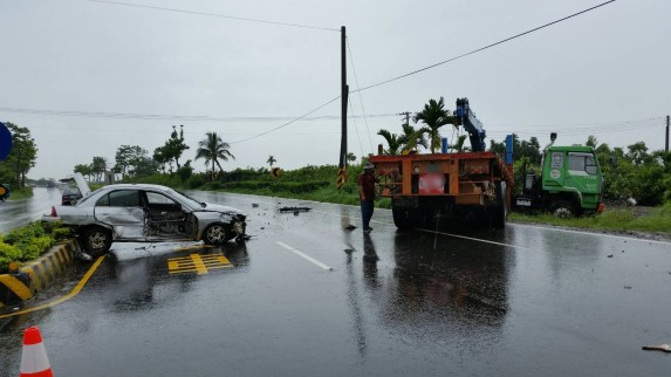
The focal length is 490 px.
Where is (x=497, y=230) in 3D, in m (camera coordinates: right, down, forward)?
(4.32, 1.11, 13.25)

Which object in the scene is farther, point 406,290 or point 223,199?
point 223,199

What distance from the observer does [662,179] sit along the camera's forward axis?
89.7ft

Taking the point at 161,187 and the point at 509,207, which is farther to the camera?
the point at 509,207

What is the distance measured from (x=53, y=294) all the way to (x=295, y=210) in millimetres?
14837

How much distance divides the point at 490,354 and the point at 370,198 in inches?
370

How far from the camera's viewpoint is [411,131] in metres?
31.5

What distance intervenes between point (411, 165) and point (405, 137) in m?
19.3

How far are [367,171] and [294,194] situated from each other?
25883 mm

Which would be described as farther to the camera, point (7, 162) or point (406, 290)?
point (7, 162)

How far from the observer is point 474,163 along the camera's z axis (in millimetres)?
11641

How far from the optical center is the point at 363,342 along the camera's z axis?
459cm

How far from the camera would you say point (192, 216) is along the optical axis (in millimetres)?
10775

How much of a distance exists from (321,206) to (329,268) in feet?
58.2

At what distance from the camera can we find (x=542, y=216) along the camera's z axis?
16849 millimetres

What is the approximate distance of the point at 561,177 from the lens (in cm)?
1685

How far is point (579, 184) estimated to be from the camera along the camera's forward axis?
54.9 feet

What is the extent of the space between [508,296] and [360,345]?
2.54 m

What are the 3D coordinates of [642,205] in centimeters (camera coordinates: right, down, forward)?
(1727, 96, 2796)

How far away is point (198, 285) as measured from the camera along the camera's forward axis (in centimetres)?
716

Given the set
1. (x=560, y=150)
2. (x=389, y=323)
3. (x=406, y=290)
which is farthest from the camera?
(x=560, y=150)

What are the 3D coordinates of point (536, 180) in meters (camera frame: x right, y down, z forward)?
(7.30, -0.27, 17.98)

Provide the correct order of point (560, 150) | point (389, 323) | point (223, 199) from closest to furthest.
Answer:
point (389, 323) < point (560, 150) < point (223, 199)
